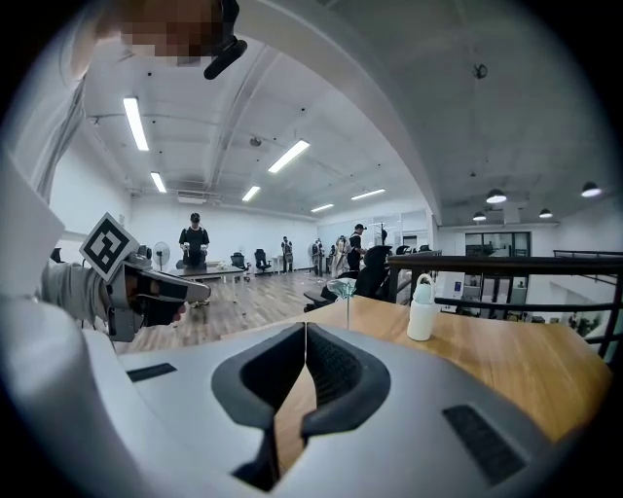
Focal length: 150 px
1. Now find how far point (x=342, y=284) is from the bottle near (x=421, y=306). Give it in feet. Number only.
3.7
2. Point (x=246, y=140) and point (x=233, y=177): distance, in feet? Number only.
5.8
3. Seen from the camera, which is farther off, the bottle near (x=421, y=306) or point (x=286, y=227)?
point (x=286, y=227)
4. How much larger is the depth of point (x=319, y=195) than that of point (x=266, y=292), in feet? Number only.
8.5
5. Point (x=233, y=177) further away than point (x=342, y=284)?
Yep.
6. Camera-to-point (x=302, y=253) range, in feet? Number only.
21.9
